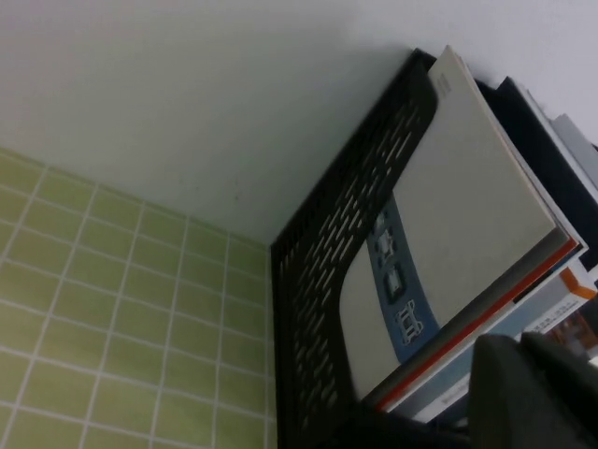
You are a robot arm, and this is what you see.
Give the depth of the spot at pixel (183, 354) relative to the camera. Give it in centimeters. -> approx. 50.1cm
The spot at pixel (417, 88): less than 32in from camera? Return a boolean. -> true
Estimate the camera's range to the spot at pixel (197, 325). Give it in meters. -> approx. 0.532m
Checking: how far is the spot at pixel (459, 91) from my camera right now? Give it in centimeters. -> approx. 43.1cm
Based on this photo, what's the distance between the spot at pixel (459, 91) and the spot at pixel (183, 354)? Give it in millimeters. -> approx. 316mm
